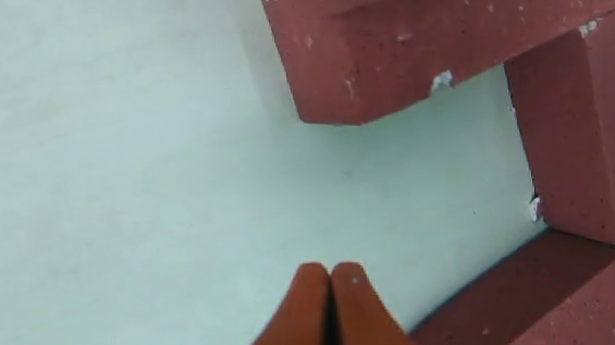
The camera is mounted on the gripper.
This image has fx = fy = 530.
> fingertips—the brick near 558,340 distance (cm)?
About 17.6 centimeters.
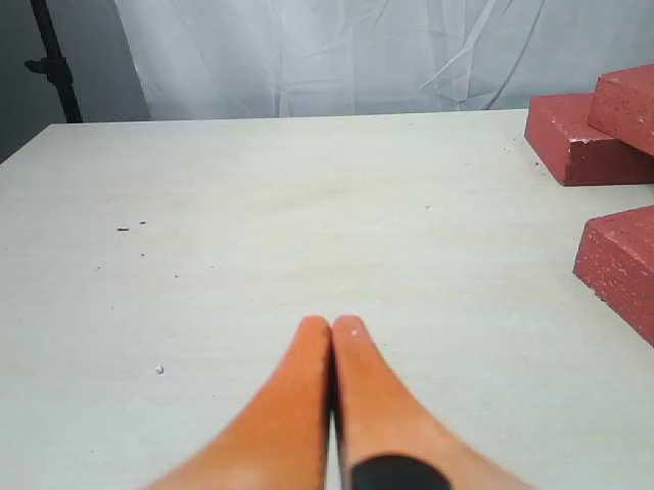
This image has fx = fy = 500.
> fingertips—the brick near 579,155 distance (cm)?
About 43.5 centimeters.
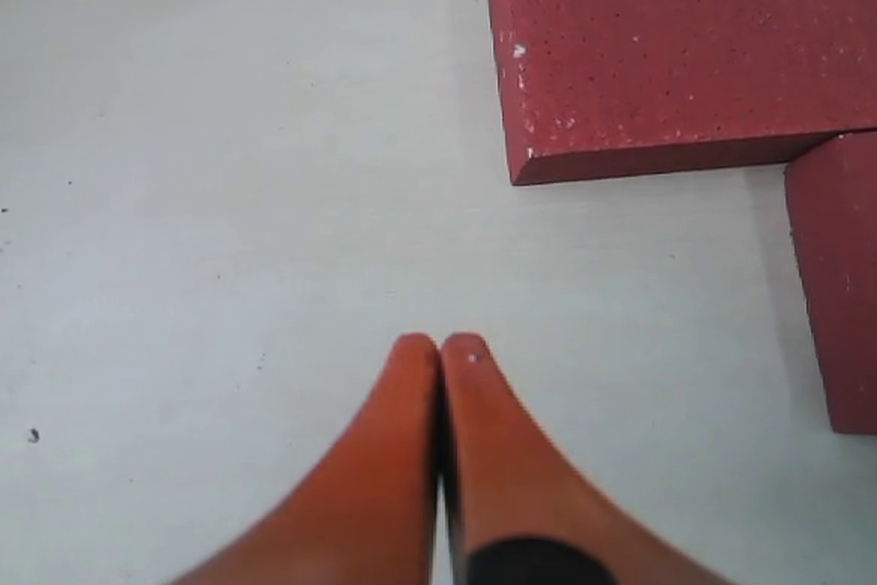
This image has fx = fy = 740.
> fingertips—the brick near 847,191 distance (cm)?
About 24.6 centimeters.
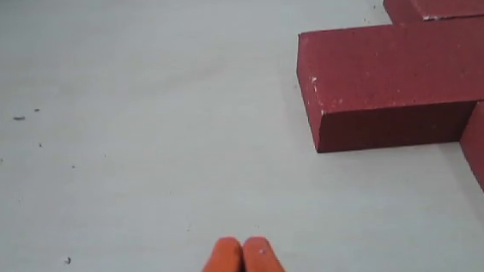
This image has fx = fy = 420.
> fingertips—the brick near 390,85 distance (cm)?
About 29.2 centimeters.
